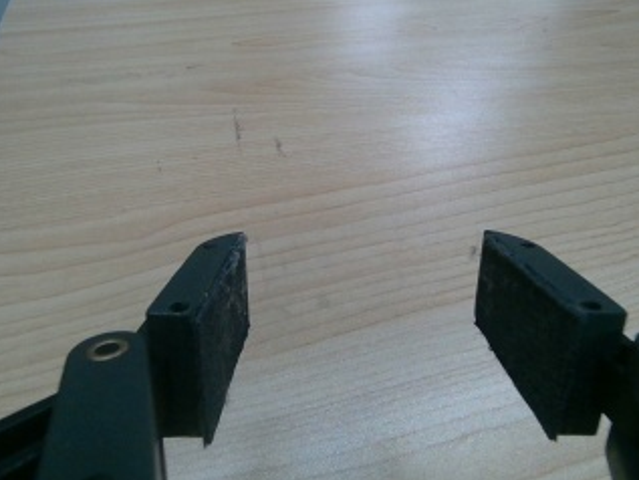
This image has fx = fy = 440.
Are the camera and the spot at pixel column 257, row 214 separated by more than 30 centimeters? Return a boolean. false
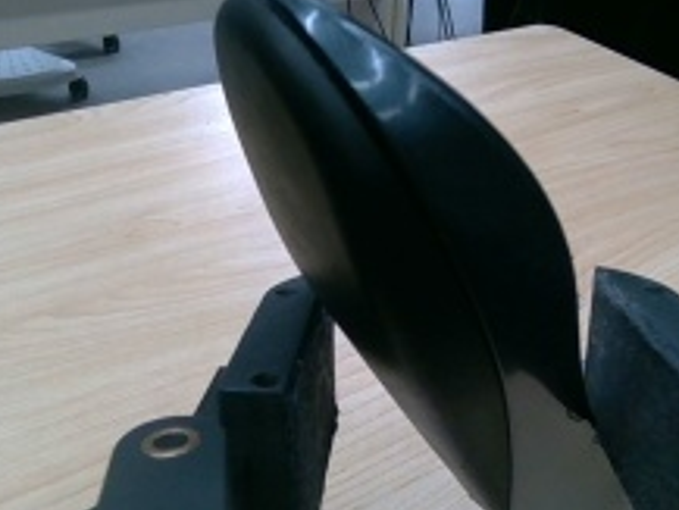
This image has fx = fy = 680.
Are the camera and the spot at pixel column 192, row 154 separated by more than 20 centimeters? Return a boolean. true
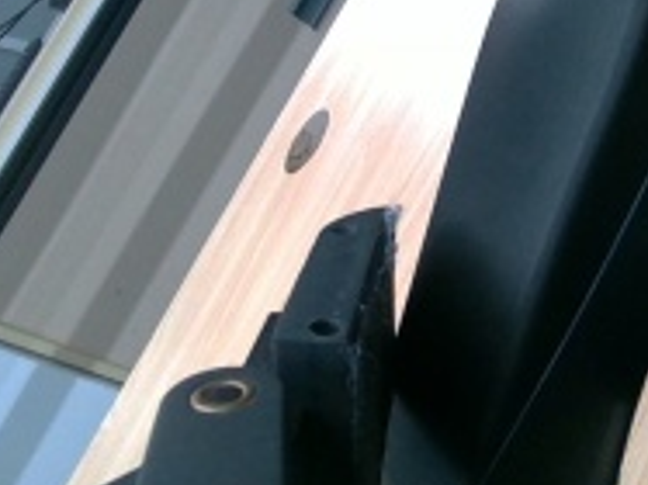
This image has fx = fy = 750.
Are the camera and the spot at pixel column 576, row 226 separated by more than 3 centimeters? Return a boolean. true
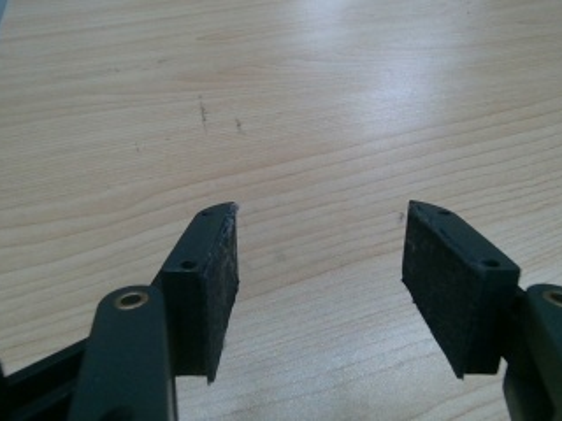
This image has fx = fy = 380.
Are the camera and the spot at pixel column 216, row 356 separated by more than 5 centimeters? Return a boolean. true
